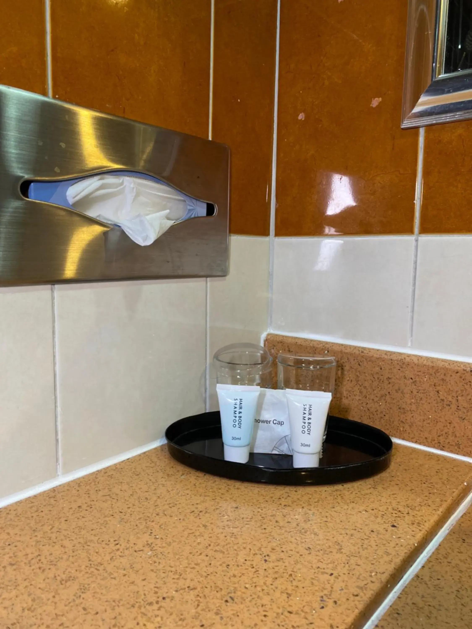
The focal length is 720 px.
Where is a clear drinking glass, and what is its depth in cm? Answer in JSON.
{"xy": [306, 374], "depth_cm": 84.6}
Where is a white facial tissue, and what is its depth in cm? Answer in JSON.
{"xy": [129, 204], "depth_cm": 75.5}
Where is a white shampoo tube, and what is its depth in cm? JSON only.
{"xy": [307, 424], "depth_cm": 76.3}
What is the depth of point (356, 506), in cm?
71.1
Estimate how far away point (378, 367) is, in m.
0.87
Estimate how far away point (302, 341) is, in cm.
94.1
